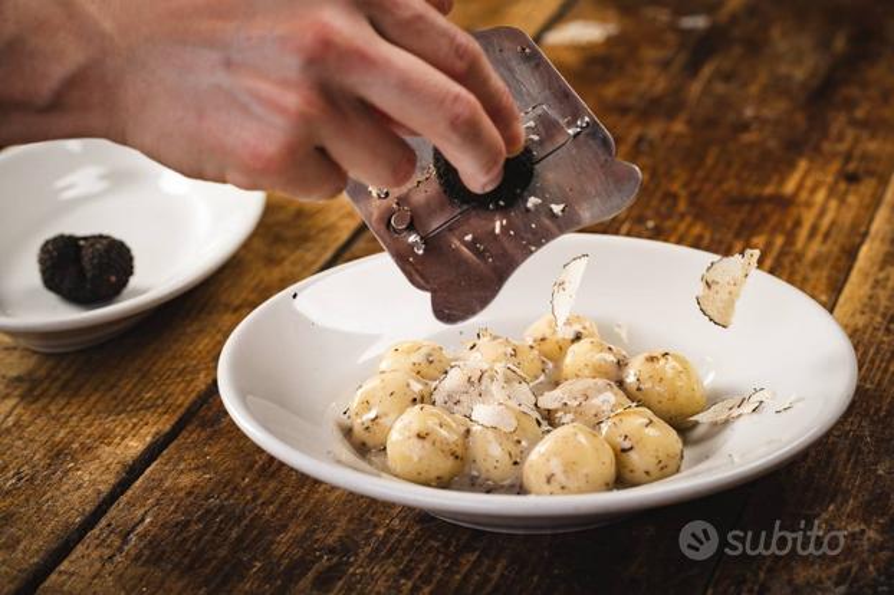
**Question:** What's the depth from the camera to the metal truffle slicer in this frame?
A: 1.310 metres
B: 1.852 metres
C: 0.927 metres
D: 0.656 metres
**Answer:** D

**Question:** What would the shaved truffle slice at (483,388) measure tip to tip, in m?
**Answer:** 0.035 metres

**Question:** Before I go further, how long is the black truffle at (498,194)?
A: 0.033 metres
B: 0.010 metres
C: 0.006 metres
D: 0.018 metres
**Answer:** A

